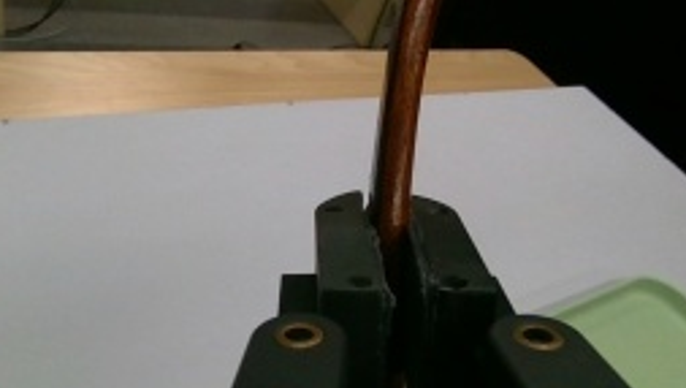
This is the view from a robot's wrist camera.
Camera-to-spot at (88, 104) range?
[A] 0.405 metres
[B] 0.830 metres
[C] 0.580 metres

[A] 0.405 metres

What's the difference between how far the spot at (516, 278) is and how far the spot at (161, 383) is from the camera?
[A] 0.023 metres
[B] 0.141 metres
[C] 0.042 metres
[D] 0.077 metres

[B] 0.141 metres

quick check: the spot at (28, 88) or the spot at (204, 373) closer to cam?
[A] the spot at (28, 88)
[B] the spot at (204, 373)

[B] the spot at (204, 373)

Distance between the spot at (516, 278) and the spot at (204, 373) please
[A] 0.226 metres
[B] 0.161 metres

[A] 0.226 metres

